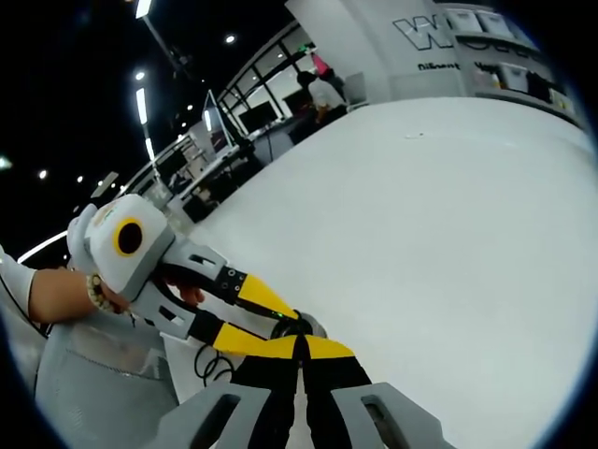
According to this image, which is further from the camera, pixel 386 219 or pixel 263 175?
pixel 263 175

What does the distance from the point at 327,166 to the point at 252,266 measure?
10.29 inches

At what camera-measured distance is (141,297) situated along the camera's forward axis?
11.5 centimetres

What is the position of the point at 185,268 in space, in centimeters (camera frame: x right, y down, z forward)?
(-9.4, 2.4, 14.0)

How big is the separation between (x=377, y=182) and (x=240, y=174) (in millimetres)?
2916

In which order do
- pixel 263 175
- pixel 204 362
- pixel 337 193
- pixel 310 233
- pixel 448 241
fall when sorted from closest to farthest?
pixel 448 241, pixel 204 362, pixel 310 233, pixel 337 193, pixel 263 175

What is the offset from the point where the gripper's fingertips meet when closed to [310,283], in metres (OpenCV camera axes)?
(0.005, -0.019, 0.060)

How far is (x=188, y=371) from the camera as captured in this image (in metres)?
0.16

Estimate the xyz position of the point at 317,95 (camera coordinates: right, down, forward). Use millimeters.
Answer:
(157, -1408, 1569)

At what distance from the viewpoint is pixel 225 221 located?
43.4 centimetres

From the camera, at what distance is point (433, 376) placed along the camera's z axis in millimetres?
79

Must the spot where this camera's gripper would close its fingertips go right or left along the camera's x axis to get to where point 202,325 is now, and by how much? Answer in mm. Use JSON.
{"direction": "left", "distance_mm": 73}

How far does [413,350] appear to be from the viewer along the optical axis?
9.9 centimetres

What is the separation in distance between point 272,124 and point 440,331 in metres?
2.96

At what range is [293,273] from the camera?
20.7 cm

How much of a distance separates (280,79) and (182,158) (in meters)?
2.37

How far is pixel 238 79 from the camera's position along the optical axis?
10.534 ft

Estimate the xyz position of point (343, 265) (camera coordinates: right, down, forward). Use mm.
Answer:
(40, 25, 184)

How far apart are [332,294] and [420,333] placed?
0.08 metres

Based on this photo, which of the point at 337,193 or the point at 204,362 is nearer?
the point at 204,362

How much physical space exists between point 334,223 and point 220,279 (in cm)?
15.1

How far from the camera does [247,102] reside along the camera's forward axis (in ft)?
12.04

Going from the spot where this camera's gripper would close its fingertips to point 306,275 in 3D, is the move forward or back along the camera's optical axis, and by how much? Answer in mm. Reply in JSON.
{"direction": "forward", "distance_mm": 72}

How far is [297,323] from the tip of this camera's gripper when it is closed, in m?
0.008

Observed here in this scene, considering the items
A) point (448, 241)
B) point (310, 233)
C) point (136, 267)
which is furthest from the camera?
point (310, 233)

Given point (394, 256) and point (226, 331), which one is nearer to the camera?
point (226, 331)

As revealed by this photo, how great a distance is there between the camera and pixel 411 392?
7.9cm
